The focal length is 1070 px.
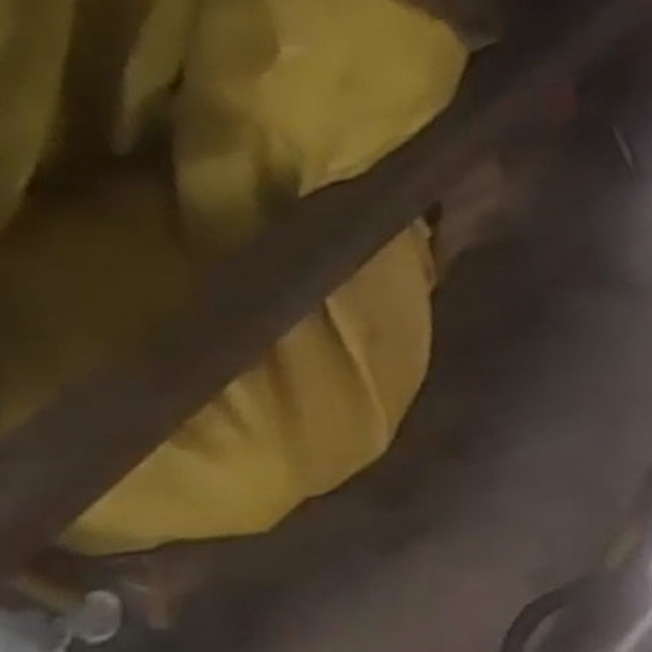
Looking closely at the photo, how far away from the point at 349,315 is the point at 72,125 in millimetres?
249

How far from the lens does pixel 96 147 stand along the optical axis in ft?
2.568

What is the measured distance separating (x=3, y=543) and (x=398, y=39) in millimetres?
335

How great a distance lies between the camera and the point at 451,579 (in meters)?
0.719

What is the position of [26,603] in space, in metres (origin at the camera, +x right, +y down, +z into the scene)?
(-0.180, 0.167, 0.643)

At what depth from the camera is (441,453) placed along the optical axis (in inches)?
30.83

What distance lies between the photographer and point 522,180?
825 mm

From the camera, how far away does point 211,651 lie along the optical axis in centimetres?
66.6

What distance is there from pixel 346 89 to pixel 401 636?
345 mm

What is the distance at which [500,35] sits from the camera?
76.9 centimetres

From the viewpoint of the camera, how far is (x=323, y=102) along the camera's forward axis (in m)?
0.600

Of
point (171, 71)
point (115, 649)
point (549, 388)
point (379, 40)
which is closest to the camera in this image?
point (379, 40)

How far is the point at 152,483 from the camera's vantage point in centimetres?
65.6

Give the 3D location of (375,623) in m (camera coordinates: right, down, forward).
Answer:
(0.032, 0.191, 0.693)

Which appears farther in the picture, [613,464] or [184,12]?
[613,464]

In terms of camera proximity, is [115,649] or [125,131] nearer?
[115,649]

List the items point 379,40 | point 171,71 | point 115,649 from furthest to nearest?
point 171,71
point 115,649
point 379,40

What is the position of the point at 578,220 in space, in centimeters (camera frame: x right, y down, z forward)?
(21.7, -9.1, 92.6)

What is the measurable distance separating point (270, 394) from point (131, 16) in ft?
0.890

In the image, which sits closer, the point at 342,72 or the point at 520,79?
the point at 342,72

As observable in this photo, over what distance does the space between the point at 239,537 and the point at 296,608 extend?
0.058 metres

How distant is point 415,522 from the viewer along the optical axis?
0.745 m

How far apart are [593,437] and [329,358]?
23.0 cm
